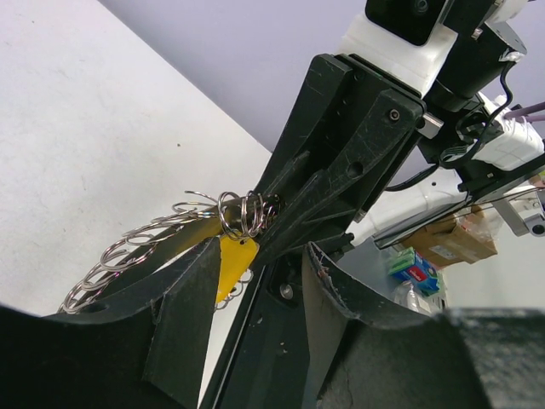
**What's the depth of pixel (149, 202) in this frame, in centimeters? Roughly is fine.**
Roughly 53 centimeters

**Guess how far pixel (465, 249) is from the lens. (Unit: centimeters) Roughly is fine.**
Roughly 103 centimeters

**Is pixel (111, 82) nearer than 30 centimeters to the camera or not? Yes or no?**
No

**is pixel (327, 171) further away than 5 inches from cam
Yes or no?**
Yes

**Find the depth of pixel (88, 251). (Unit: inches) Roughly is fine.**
Roughly 17 inches

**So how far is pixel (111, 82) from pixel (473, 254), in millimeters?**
Roughly 1102 millimeters

